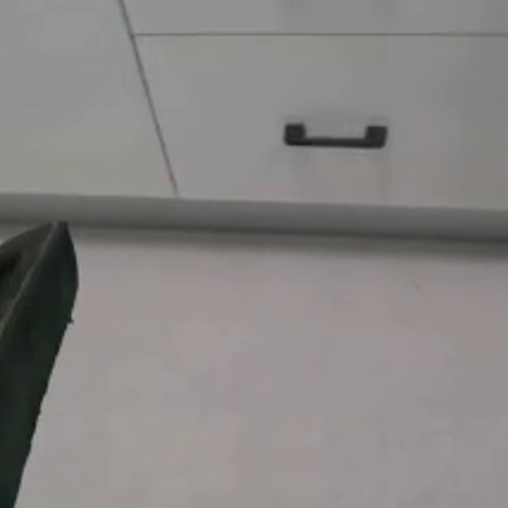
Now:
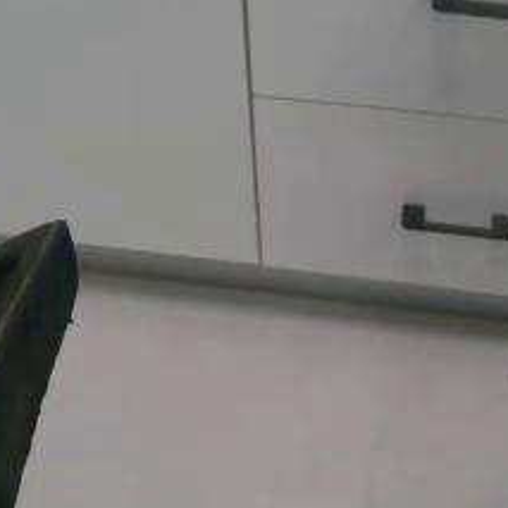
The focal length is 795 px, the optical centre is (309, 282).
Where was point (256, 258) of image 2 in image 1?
[172, 192]
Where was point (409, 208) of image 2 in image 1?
[291, 127]
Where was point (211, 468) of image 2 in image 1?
[140, 381]
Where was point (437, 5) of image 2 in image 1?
out of view
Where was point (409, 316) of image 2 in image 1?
[326, 240]
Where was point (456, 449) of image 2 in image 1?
[364, 351]
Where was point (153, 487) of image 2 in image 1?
[89, 401]
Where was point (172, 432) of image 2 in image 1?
[107, 354]
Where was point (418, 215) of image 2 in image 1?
[299, 133]
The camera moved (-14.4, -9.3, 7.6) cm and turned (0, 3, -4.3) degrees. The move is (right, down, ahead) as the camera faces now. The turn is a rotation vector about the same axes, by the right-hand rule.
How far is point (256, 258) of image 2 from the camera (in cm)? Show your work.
Match in image 1: (172, 192)
Lens distortion: small
Without the rotation = (172, 192) rotated by (0, -3, 4.3) degrees = (136, 179)
Disparity in x = 136 - 256 = -120 px
Pixels from centre = 136 - 309 = -173 px
Depth = (focal length * move right - pixels from centre * move ahead) / disparity = (795 * (-14.4) - (-173) * 7.6) / (-120) = (-11448 - (-1314.8)) / (-120) = -10133.2 / (-120) = 84.4 cm
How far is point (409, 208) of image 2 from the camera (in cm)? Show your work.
Match in image 1: (291, 127)
Lens distortion: small
Without the rotation = (291, 127) rotated by (0, -3, 4.3) degrees = (261, 124)
Disparity in x = 261 - 409 = -148 px
Pixels from centre = 261 - 309 = -48 px
Depth = (focal length * move right - pixels from centre * move ahead) / disparity = (795 * (-14.4) - (-48) * 7.6) / (-148) = (-11448 - (-364.8)) / (-148) = -11083.2 / (-148) = 74.9 cm
